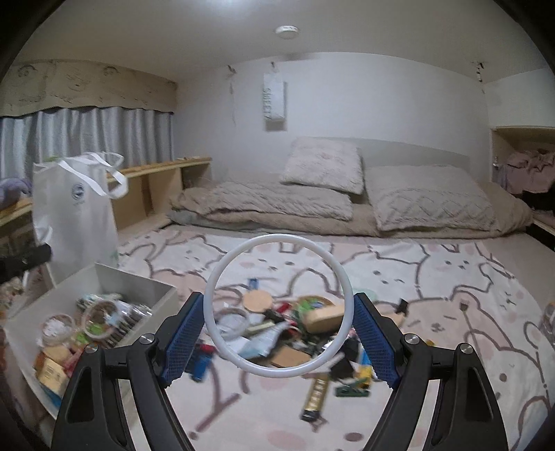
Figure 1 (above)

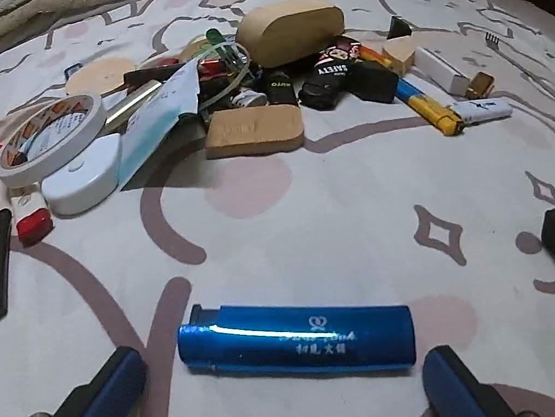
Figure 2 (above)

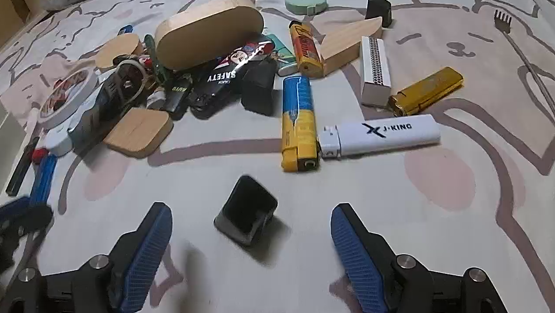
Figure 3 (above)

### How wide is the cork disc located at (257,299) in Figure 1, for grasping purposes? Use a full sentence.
The width of the cork disc located at (257,299) in Figure 1 is 66 mm.

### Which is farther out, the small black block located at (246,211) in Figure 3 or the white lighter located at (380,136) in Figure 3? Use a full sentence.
Out of the small black block located at (246,211) in Figure 3 and the white lighter located at (380,136) in Figure 3, the one further from the camera is the white lighter.

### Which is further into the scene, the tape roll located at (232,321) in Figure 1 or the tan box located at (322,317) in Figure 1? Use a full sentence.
Comparing the tan box located at (322,317) in Figure 1 and the tape roll located at (232,321) in Figure 1, the more distant object is the tape roll.

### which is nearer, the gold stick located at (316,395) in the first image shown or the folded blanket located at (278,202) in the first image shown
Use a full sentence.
Between the gold stick located at (316,395) in the first image shown and the folded blanket located at (278,202) in the first image shown, the one that comes first in depth is the gold stick.

